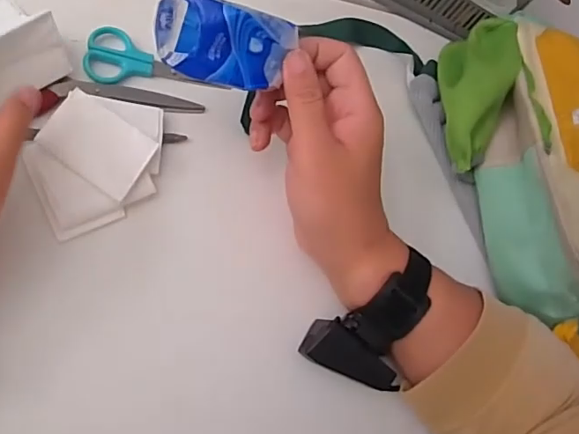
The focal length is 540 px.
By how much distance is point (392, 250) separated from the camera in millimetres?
366

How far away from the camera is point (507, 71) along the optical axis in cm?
46.7

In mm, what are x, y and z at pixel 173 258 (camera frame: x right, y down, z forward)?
(-79, 30, 369)

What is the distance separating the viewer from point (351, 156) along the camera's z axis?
34.5cm

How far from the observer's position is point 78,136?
0.339 meters

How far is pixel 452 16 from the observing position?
0.557 m

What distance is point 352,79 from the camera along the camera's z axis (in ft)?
1.170

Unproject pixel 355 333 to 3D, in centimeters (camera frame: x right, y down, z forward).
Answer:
(4.9, 8.2, 37.5)

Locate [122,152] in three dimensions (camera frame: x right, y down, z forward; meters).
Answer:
(-0.114, -0.043, 0.354)

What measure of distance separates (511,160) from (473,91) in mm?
81

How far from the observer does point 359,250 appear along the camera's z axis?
1.164ft

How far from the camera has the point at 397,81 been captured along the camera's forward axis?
1.688 feet

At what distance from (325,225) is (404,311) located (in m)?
0.082

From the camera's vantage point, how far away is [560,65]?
1.525 ft
